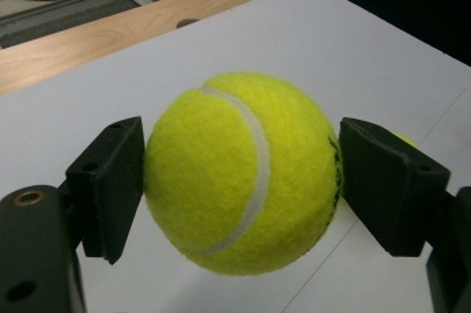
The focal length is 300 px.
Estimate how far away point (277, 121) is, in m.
0.084
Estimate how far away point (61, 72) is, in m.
0.334
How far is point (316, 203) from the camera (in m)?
0.086
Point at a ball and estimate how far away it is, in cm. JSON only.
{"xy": [242, 174], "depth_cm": 8.2}
